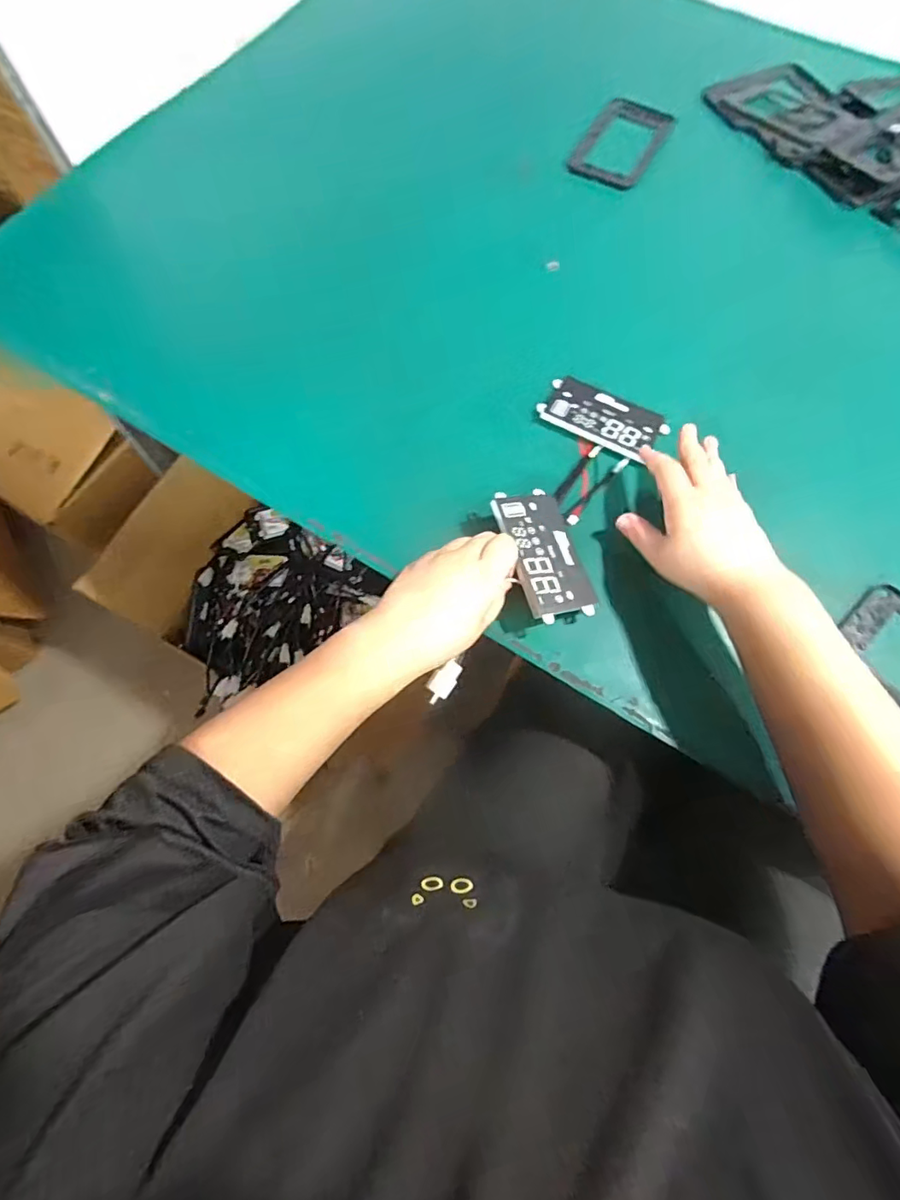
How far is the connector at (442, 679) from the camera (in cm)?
42.3
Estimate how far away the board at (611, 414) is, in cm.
51.9
